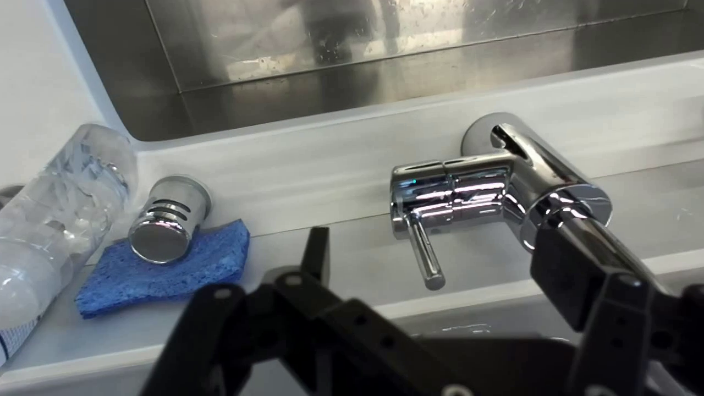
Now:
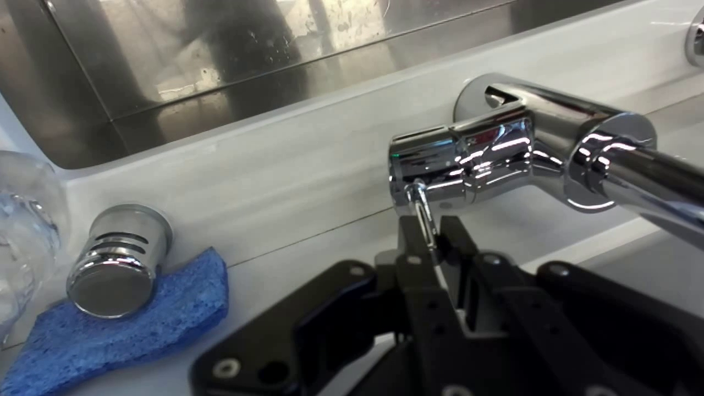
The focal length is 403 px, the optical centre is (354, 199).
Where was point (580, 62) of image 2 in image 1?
[593, 113]
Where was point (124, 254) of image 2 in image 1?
[171, 219]
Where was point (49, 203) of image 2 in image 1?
[123, 166]
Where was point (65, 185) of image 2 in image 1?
[136, 154]
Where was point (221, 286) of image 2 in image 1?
[240, 254]
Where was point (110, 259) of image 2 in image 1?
[160, 221]
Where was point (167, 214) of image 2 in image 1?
[209, 189]
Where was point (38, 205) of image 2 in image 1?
[114, 167]
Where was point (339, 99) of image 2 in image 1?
[361, 117]
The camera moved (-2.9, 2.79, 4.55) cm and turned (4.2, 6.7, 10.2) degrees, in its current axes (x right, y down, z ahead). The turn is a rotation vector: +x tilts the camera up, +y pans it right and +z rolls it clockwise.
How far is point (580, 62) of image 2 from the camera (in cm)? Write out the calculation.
In image 1: (593, 113)
Lens distortion: small
With the camera's turn undone = (593, 113) rotated by (-4.2, -6.7, -10.2) degrees = (516, 113)
Shift in x = 516 - 580 = -64 px
Pixels from centre = 516 - 354 = 162 px
Depth = (focal length · move right - pixels from centre · move ahead) / shift = (403 · (-2.9) - 162 · 4.55) / (-64) = (-1168.7 - 737.1) / (-64) = -1905.8 / (-64) = 29.8 cm
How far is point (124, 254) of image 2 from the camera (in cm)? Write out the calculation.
In image 1: (171, 219)
Lens distortion: small
With the camera's turn undone = (171, 219) rotated by (-4.2, -6.7, -10.2) degrees = (119, 290)
Shift in y = 290 - 254 = 36 px
Pixels from centre = 290 - 199 = 91 px
Depth = (focal length · move down - pixels from centre · move ahead) / shift = (403 · 2.79 - 91 · 4.55) / 36 = (1124.37 - 414.05) / 36 = 710.32 / 36 = 19.7 cm
